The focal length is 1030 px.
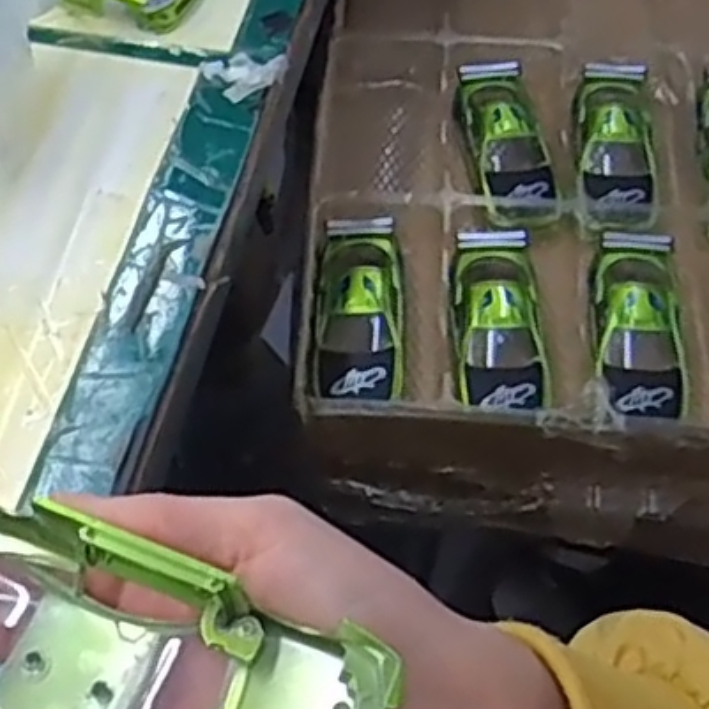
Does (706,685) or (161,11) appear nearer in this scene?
(706,685)

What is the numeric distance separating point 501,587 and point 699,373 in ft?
1.548

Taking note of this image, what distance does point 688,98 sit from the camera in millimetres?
710

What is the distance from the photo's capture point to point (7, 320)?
1.395 feet

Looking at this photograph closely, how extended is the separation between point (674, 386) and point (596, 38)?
0.356 meters

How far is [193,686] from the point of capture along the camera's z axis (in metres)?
0.252

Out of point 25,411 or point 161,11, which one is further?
point 161,11

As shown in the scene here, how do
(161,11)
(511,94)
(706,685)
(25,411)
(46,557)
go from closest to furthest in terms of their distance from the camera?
(46,557) < (706,685) < (25,411) < (161,11) < (511,94)

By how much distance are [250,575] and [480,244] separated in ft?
1.394

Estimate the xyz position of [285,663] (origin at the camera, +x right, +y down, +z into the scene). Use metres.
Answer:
(-0.016, 0.070, 0.235)

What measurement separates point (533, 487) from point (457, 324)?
0.336 ft

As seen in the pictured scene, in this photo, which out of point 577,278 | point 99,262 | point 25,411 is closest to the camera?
point 25,411

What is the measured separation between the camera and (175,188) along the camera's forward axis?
1.557ft

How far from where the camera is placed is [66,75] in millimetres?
512

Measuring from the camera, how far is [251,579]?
0.237 m

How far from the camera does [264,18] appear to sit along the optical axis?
547 millimetres

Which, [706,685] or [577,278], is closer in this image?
[706,685]

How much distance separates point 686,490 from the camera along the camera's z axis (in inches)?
23.11

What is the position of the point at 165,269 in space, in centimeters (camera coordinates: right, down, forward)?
(-8.3, -3.7, 44.5)

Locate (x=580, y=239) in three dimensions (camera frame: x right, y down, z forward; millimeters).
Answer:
(139, -71, 639)

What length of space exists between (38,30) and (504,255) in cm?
29.7

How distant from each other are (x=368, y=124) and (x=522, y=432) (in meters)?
0.300

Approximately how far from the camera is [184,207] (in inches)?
18.27
